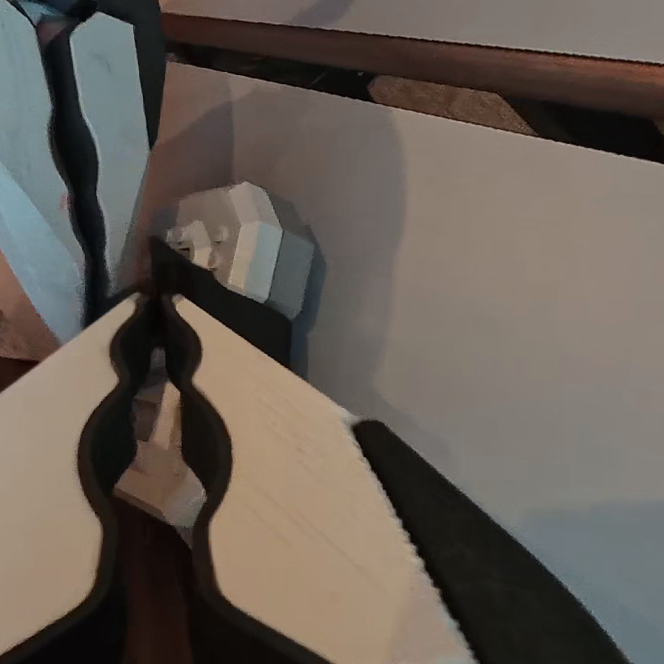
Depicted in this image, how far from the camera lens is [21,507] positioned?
0.243 feet

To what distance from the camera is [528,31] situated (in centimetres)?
19.7

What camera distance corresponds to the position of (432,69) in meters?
0.22

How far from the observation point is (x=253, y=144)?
0.829 feet

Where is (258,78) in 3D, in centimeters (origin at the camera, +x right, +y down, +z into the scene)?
(-3.2, -9.7, 26.1)

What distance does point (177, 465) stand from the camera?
0.20 meters

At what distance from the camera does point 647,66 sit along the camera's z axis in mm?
177

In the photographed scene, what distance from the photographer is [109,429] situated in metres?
0.09

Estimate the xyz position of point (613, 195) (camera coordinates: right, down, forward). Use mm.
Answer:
(59, -30, 173)

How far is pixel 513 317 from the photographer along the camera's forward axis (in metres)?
0.18

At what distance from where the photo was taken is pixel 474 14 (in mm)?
209

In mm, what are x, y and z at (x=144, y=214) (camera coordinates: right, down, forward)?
(-85, -52, 284)

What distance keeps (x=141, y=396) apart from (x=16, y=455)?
4.32 inches
